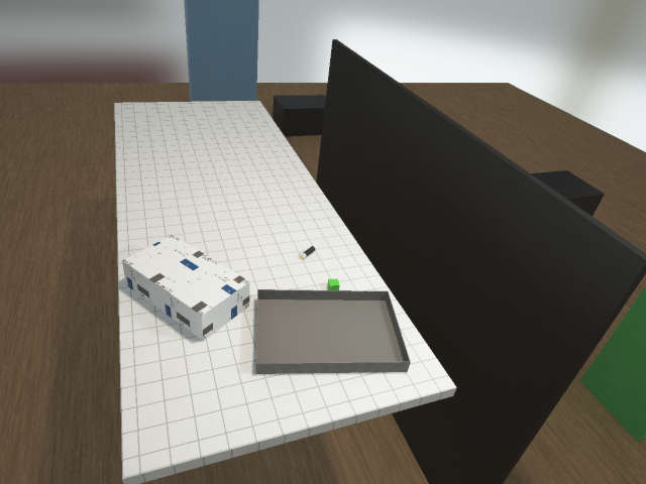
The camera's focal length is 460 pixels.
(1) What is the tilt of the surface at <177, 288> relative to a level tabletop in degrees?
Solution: 0 degrees
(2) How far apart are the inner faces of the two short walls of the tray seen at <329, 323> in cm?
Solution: 28.9 cm
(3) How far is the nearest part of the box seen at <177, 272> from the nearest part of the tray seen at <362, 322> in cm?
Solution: 1.6 cm
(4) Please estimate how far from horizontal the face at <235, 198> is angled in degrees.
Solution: 0 degrees
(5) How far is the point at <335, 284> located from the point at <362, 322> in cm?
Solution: 11.0 cm
